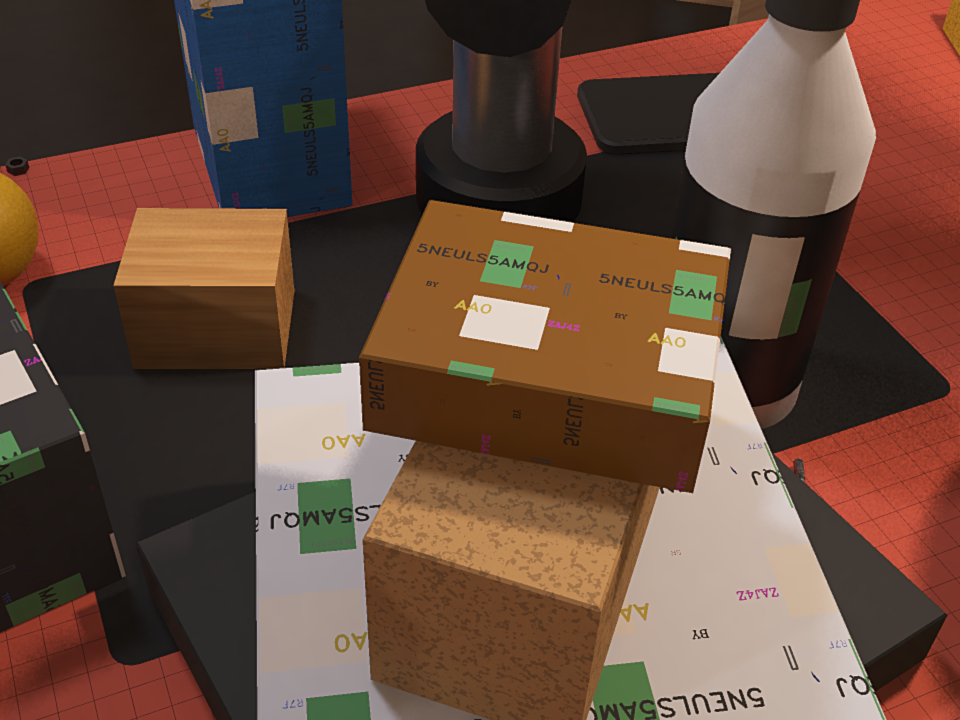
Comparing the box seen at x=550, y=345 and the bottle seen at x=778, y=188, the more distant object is the bottle.
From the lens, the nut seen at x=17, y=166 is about 60.6 cm away.
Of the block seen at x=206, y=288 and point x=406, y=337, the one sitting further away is the block seen at x=206, y=288.
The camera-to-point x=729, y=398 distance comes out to 42.5 cm.
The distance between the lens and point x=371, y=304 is 54.4 cm.
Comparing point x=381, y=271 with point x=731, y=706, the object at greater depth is point x=381, y=271.
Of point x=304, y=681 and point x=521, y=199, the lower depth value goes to point x=304, y=681.
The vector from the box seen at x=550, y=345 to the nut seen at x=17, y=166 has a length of 40.7 cm.
